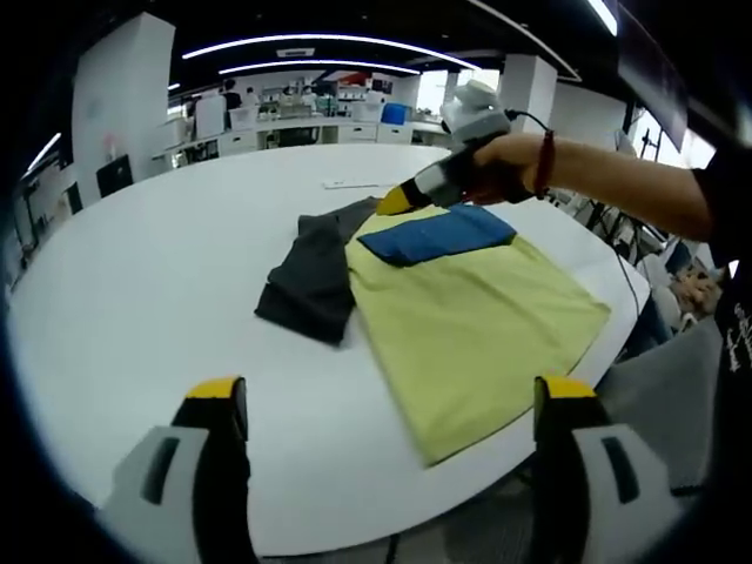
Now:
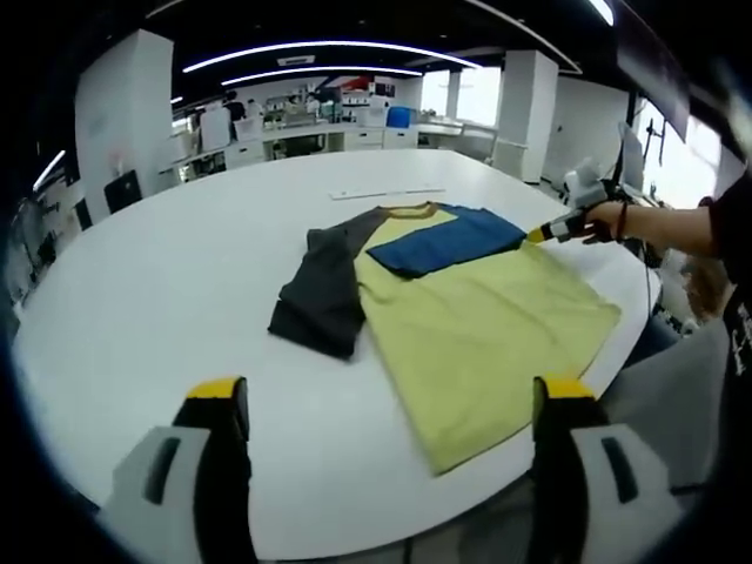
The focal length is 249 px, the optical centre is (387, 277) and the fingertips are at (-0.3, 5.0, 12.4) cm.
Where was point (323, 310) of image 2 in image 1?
[313, 295]
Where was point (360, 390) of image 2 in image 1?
[351, 377]
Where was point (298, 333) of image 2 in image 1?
[286, 316]
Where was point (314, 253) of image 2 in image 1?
[304, 238]
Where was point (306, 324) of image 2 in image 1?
[294, 308]
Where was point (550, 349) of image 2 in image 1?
[541, 343]
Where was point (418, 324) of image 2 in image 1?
[409, 312]
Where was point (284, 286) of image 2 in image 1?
[274, 269]
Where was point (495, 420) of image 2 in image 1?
[486, 410]
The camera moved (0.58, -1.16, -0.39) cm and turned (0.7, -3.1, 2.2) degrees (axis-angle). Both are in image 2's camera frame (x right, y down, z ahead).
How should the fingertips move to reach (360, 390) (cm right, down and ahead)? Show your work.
In image 1: (351, 377)
Lens distortion: small
Corrected for the turn = (351, 377) rotated by (-0.7, 3.1, -2.2) degrees = (368, 381)
Shift in y = 381 - 390 = -9 px, too small to triangulate
Depth by eye: about 20.5 cm
Right of the camera: about -2.4 cm
Down from the camera: about 10.1 cm
From the fingertips = (right, down, depth) - fingertips = (-2.4, 10.1, 20.5) - (-0.3, 5.0, 12.4) = (-2.1, 5.1, 8.1) cm
Between the fingers? no
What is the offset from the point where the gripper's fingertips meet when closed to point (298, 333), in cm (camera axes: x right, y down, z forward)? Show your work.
In image 1: (286, 316)
Lens distortion: too large to triangulate
Depth by eye: about 24.7 cm
Right of the camera: about -9.4 cm
Down from the camera: about 5.9 cm
From the fingertips = (right, down, depth) - fingertips = (-9.4, 5.9, 24.7) - (-0.3, 5.0, 12.4) = (-9.1, 0.9, 12.3) cm
Between the fingers? no
